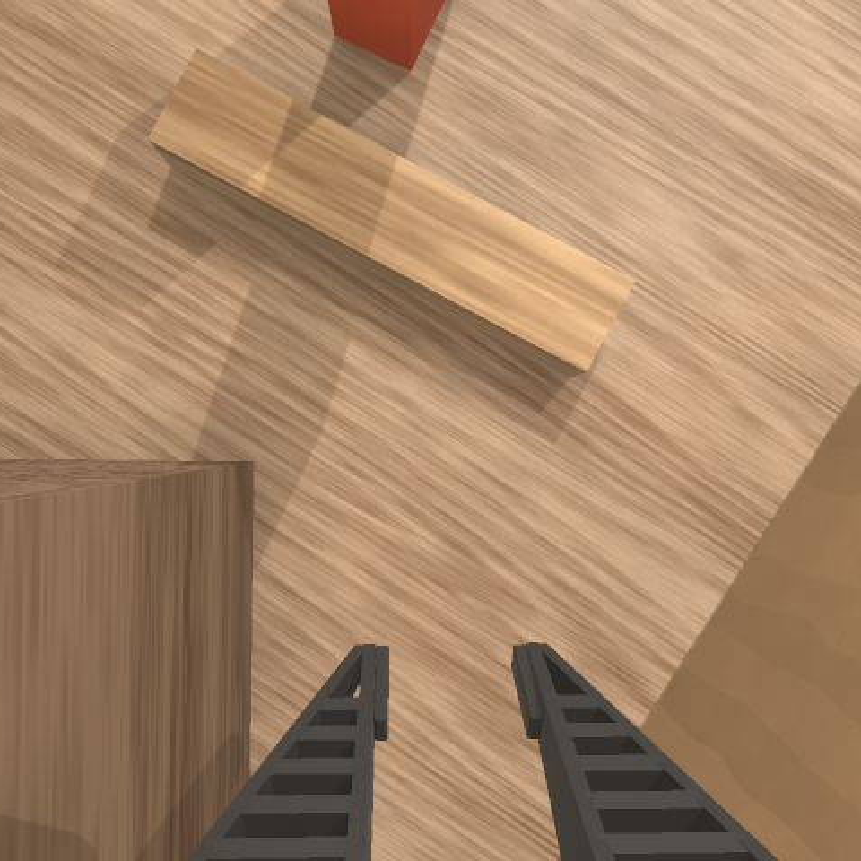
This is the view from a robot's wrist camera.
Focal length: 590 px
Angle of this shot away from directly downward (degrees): 2
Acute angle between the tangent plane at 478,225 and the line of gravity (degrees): 90
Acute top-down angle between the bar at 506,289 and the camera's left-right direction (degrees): 28
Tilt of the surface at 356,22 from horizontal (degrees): 90
